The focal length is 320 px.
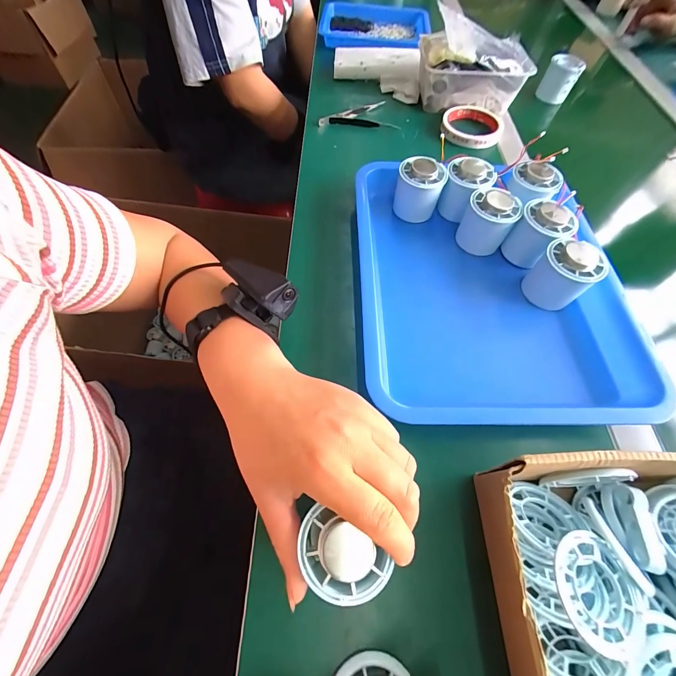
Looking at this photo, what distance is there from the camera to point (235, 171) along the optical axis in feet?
2.72

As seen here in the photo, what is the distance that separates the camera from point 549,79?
54.0 cm

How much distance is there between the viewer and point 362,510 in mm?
160

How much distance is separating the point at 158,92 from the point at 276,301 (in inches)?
29.32

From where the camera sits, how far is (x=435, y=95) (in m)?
0.50

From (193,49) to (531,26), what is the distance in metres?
1.01

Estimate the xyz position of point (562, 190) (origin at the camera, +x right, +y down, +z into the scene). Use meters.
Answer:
(0.255, -0.166, 0.357)

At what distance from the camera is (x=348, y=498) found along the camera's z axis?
16.2 cm

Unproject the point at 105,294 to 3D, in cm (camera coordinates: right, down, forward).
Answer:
(-19.1, -3.6, 25.9)

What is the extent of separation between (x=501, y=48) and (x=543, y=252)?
0.41m

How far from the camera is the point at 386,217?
418mm

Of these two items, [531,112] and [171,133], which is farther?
[171,133]

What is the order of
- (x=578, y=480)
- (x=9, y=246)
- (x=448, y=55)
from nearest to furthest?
(x=9, y=246) → (x=578, y=480) → (x=448, y=55)

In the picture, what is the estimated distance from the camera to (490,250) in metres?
0.36

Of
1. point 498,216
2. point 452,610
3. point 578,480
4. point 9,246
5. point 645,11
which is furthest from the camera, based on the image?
point 645,11

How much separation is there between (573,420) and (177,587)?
51.4cm

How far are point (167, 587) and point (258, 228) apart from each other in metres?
0.73

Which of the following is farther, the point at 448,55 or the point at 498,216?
the point at 448,55

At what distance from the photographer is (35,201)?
190mm

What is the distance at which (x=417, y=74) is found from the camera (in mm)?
518

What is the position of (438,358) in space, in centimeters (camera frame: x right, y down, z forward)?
(14.9, 3.0, 46.8)

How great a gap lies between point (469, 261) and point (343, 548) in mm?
337

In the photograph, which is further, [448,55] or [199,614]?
[448,55]
